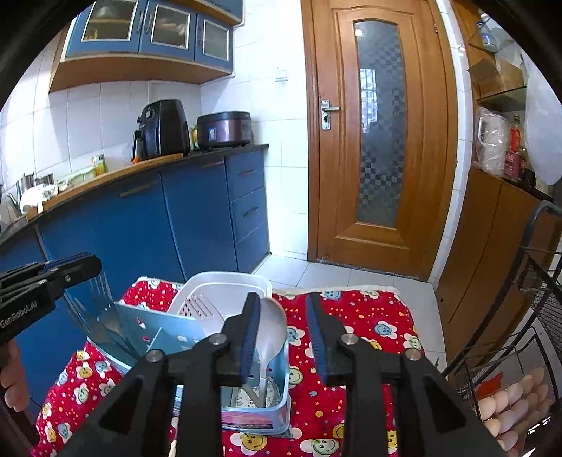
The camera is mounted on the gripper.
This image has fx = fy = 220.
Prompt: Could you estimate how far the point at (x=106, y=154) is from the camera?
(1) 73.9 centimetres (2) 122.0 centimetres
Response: (1)

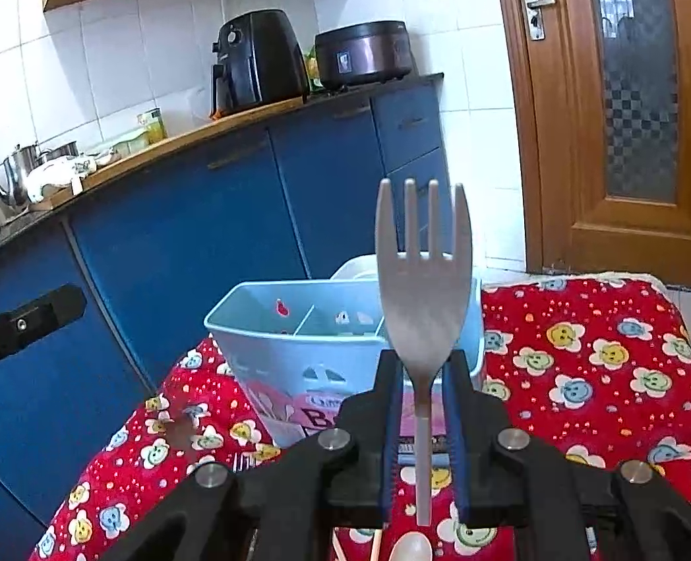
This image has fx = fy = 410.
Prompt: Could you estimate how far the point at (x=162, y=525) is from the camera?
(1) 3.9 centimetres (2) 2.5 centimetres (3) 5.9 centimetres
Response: (3)

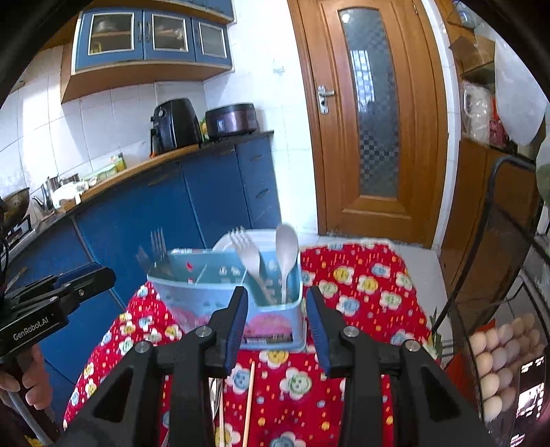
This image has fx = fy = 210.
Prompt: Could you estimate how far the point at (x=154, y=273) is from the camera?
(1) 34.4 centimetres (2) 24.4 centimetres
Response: (2)

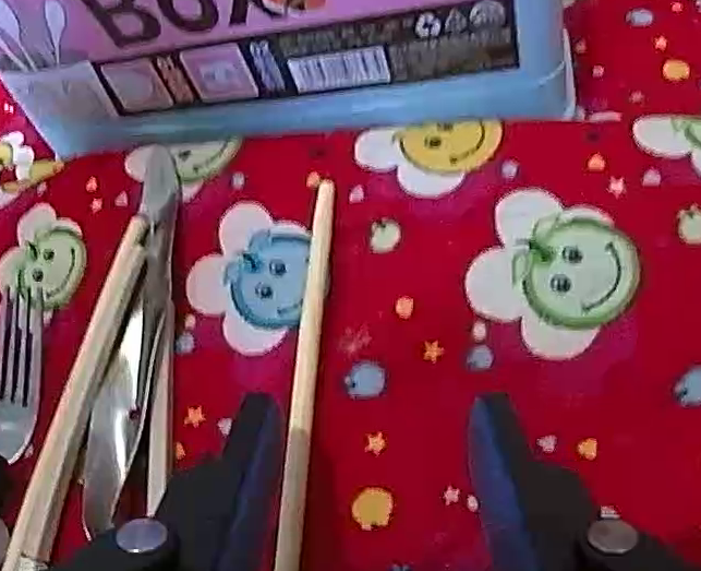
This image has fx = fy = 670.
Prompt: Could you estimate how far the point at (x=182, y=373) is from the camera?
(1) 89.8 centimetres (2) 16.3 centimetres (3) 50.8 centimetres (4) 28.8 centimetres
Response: (2)

